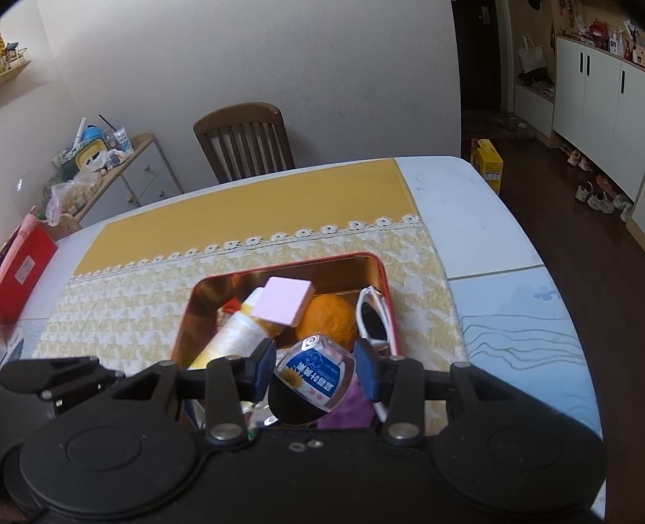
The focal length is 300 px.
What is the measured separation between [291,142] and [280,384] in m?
1.173

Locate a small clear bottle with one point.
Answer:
(319, 375)

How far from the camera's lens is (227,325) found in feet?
0.837

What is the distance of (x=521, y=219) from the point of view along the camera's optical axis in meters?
1.300

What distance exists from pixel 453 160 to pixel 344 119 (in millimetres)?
750

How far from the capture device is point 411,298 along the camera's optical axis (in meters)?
0.291

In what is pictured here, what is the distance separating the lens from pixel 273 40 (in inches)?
32.41

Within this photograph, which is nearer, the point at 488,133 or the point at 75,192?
the point at 75,192

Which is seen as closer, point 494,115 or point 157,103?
point 157,103

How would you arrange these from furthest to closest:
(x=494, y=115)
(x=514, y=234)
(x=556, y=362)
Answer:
(x=494, y=115), (x=514, y=234), (x=556, y=362)

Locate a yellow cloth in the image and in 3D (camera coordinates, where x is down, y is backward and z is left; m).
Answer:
(258, 198), at (-0.130, -0.484, 0.097)

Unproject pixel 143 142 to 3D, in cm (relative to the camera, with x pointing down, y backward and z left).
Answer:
(-56.9, -103.3, 73.7)

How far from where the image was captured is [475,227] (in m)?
0.338

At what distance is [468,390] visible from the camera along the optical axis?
0.235ft

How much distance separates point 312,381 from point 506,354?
20.2cm

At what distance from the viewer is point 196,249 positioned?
0.430 m

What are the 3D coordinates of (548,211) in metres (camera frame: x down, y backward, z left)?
(-0.369, -1.300, -1.314)

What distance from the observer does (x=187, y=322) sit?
260mm

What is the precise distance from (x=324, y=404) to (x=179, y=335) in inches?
6.86

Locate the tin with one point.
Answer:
(284, 269)
